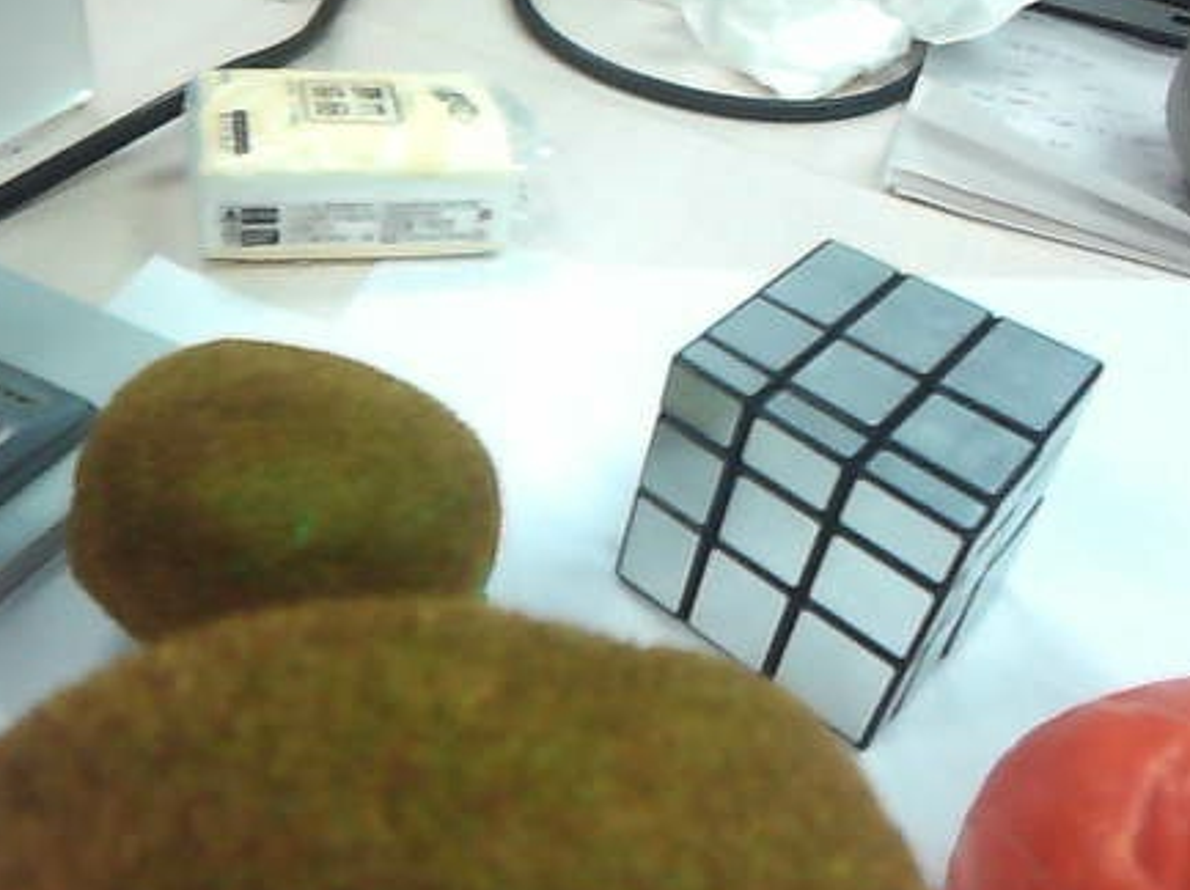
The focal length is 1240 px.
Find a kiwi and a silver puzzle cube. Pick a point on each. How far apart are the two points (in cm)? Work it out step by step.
Kiwi: pixel (254, 476), depth: about 18.8 cm
Silver puzzle cube: pixel (864, 429), depth: about 20.1 cm
Offset in the image plane: about 9.5 cm
Depth offset = 20.1 - 18.8 = 1.3 cm
Total distance = sqrt(offset in the image plane^2 + depth offset^2) = sqrt(9.5^2 + 1.3^2) = 9.6 cm
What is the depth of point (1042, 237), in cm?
37.3
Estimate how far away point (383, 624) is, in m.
0.08
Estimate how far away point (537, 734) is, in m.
0.07
